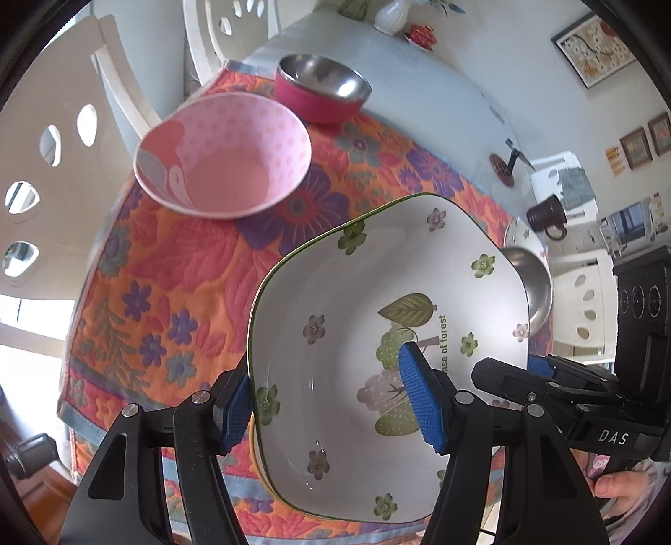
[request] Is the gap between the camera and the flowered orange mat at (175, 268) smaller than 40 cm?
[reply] yes
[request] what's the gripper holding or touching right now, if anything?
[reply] a white floral dish
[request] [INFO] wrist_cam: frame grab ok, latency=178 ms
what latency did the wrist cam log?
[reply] The logged latency was 178 ms.
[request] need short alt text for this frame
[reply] A gripper with blue finger pads at a white floral dish on a table with a colorful quilted cloth.
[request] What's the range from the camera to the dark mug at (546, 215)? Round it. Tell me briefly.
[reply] It's roughly 42 cm from the lens.
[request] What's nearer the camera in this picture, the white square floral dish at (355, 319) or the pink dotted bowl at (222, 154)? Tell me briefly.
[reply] It looks like the white square floral dish is nearer.
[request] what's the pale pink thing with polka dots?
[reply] It's a bowl.
